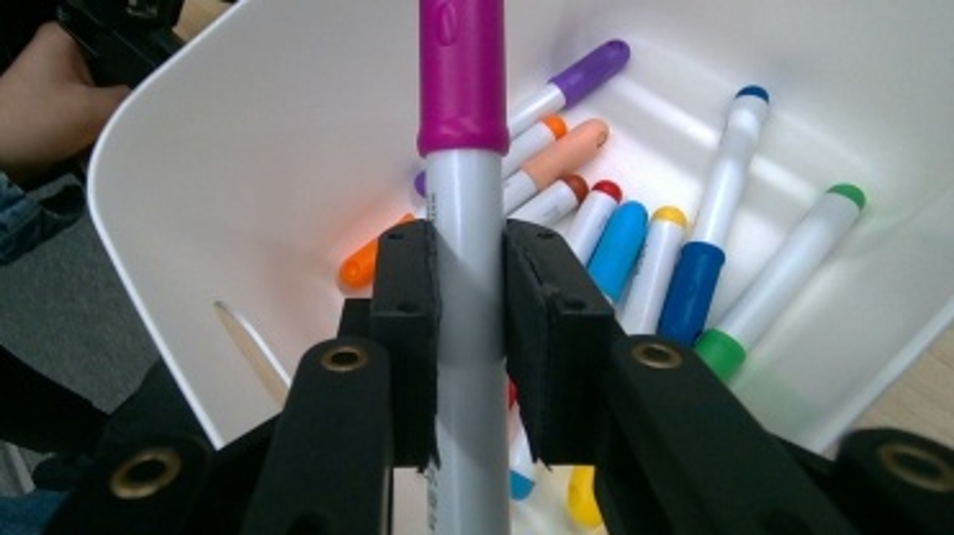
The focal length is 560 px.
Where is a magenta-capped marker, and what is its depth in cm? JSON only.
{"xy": [461, 111], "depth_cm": 9.3}
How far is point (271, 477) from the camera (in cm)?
5.1
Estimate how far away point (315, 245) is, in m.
0.264
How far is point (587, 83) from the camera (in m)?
0.283
